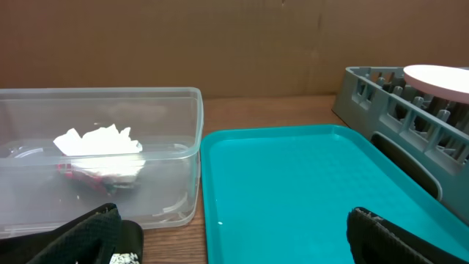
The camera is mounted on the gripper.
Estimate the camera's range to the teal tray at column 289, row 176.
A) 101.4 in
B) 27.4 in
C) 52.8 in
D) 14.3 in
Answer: D) 14.3 in
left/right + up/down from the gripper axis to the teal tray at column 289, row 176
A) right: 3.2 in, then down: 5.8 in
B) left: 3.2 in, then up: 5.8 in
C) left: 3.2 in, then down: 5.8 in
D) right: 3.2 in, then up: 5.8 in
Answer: A) right: 3.2 in, then down: 5.8 in
